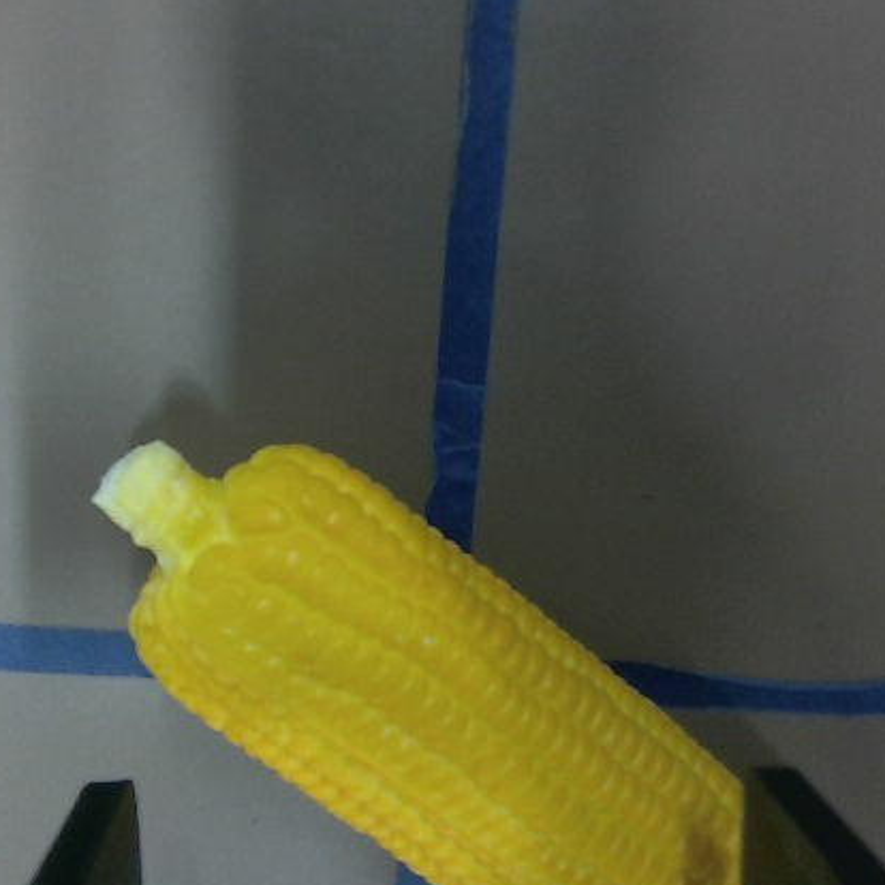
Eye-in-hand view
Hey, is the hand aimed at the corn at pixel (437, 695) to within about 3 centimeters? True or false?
True.
